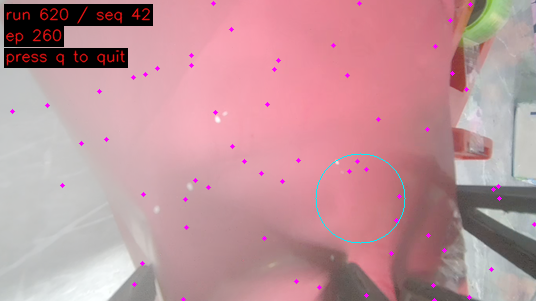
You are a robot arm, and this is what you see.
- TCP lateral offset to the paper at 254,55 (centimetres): 0.2 to the right
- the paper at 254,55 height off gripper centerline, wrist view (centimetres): 7.3 up
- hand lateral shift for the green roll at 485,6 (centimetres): 14.5 to the right
